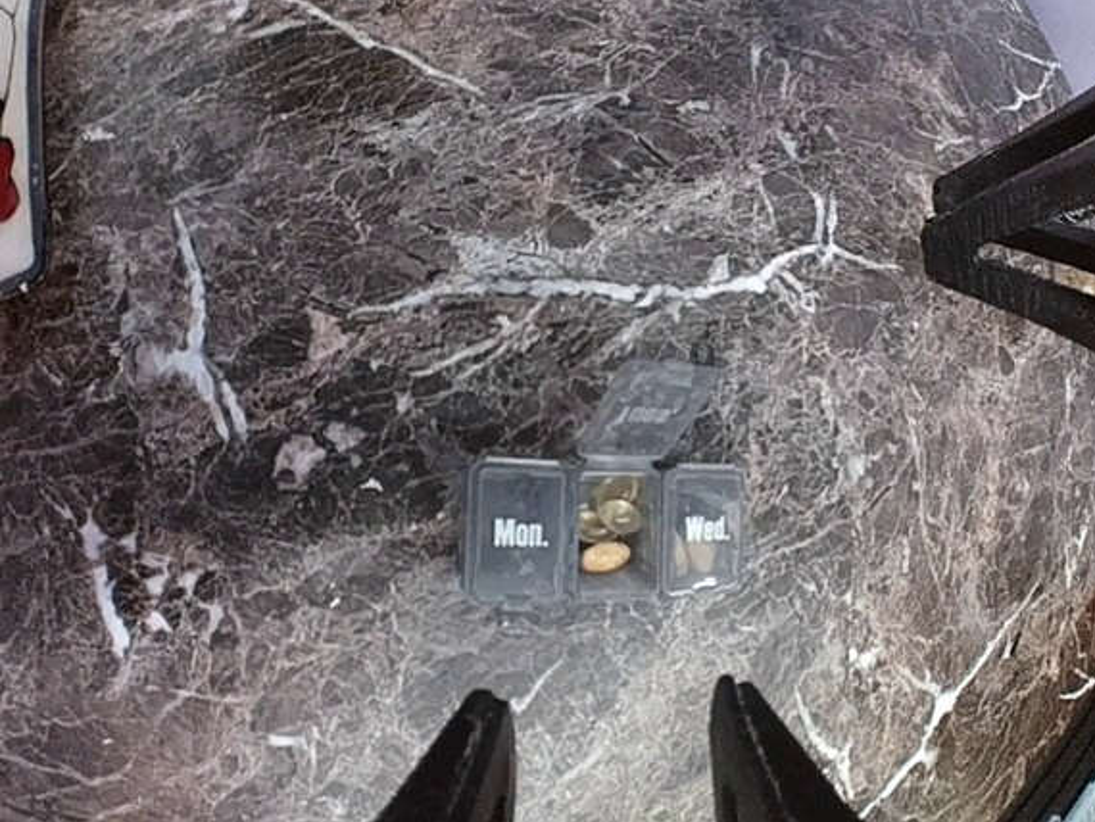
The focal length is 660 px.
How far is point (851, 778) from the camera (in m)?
0.23
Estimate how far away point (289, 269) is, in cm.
17.6
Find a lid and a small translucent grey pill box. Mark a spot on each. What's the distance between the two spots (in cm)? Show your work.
Lid: at (513, 569), depth ~ 16.6 cm
Small translucent grey pill box: at (611, 527), depth ~ 18.8 cm
Offset in the image plane ~ 2.7 cm
Depth offset = 18.8 - 16.6 = 2.2 cm
Distance = sqrt(offset in the image plane**2 + depth offset**2) = sqrt(2.7**2 + 2.2**2) = 3.5 cm
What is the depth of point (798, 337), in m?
0.25
